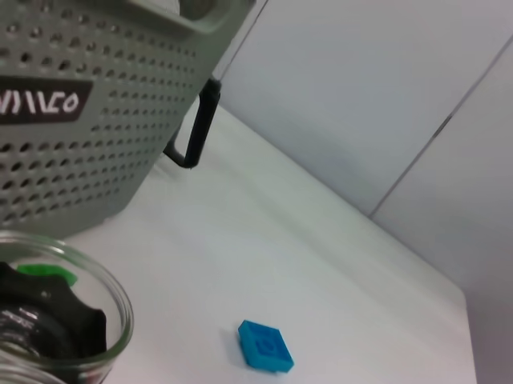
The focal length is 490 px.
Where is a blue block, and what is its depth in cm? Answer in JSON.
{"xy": [264, 346], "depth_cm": 32.5}
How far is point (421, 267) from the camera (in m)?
0.79
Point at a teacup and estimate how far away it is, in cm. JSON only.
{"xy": [48, 321], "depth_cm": 22.8}
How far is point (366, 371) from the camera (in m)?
0.40
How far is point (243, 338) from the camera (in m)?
0.33
